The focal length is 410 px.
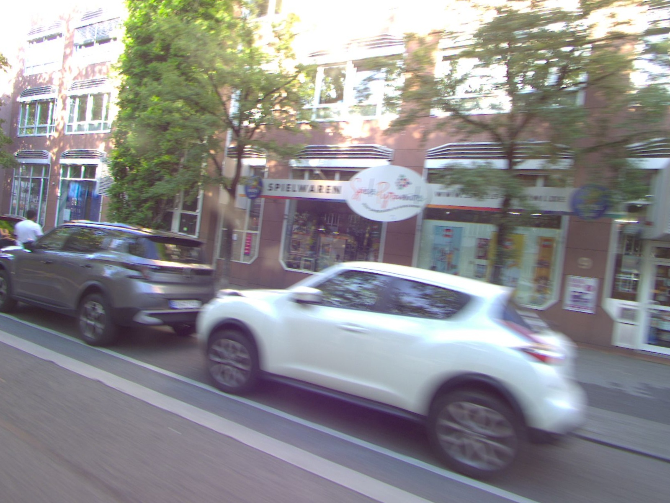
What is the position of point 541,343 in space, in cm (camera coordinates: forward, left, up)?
(343, -169, -72)

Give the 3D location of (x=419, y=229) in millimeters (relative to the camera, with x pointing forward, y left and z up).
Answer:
(12835, -2609, 629)

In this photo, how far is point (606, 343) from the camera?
34.4 ft

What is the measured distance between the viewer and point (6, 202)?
967 inches

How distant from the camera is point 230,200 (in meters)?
12.7

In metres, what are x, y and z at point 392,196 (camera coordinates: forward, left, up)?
(11.69, -1.60, 1.49)

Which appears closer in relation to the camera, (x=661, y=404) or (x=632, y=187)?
(x=661, y=404)

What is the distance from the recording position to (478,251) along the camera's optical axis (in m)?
12.2

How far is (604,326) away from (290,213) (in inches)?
405

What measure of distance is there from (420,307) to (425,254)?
8811mm

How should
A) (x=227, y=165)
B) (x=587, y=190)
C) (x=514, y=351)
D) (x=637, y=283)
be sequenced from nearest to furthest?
(x=514, y=351)
(x=587, y=190)
(x=637, y=283)
(x=227, y=165)

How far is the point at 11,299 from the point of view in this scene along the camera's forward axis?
21.5ft

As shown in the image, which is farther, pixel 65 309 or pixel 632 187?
pixel 632 187

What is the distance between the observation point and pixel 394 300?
380 cm

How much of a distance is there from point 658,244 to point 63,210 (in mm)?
25906

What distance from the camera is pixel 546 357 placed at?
131 inches

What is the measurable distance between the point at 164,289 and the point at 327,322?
2.76m

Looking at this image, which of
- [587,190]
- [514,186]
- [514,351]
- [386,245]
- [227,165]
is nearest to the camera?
[514,351]

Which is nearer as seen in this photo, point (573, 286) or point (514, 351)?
point (514, 351)

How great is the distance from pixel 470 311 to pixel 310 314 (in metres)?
1.51

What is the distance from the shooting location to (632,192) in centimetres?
851

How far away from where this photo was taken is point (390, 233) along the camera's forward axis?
13257 millimetres

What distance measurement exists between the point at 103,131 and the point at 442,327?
871 inches
